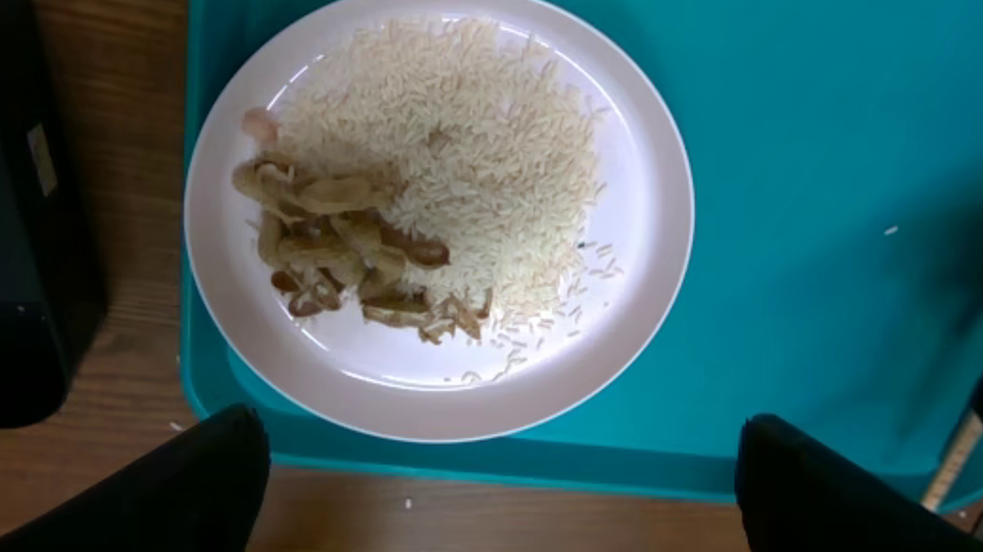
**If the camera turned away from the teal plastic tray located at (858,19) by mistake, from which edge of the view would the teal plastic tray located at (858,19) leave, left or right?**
right

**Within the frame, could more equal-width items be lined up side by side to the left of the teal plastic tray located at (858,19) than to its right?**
yes

